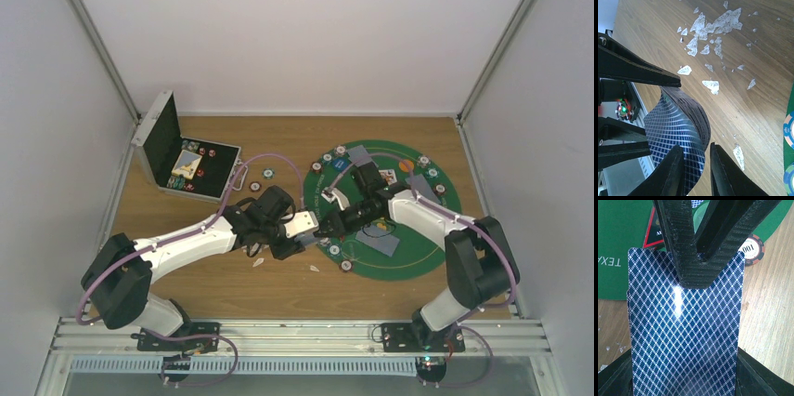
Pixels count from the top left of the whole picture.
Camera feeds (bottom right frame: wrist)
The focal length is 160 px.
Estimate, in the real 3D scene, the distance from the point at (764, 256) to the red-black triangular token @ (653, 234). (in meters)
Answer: 0.139m
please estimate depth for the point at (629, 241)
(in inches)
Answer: Estimated at 7.8in.
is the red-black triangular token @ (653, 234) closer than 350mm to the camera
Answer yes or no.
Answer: yes
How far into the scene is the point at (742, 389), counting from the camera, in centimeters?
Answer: It's roughly 8.0cm from the lens.
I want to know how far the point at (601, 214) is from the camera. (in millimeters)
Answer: Roughly 202mm from the viewpoint.
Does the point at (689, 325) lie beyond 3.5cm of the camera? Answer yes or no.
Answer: yes
